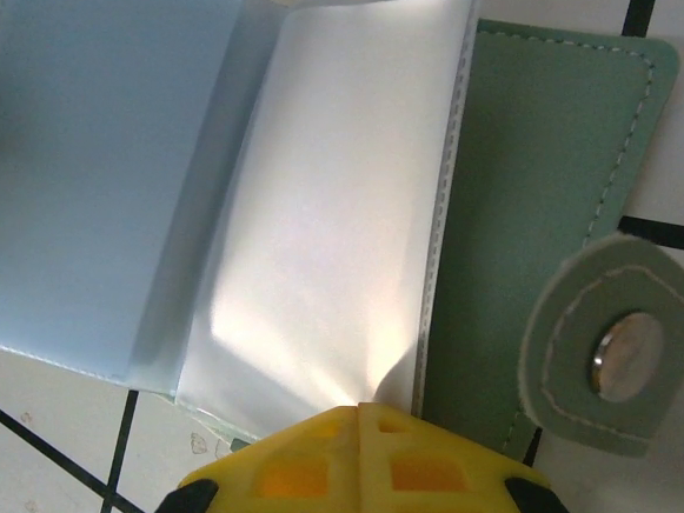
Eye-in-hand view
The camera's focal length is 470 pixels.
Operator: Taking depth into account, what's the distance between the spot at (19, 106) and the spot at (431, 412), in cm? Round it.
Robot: About 11 centimeters.
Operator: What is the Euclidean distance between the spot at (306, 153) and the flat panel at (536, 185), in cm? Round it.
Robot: About 5 centimeters.
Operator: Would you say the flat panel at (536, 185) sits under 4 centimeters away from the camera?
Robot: No.
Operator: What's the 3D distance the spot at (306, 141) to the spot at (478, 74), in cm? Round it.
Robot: About 4 centimeters.
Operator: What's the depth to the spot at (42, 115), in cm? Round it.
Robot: About 10 centimeters.
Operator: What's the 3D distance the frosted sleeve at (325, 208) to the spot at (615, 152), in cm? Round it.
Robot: About 5 centimeters.
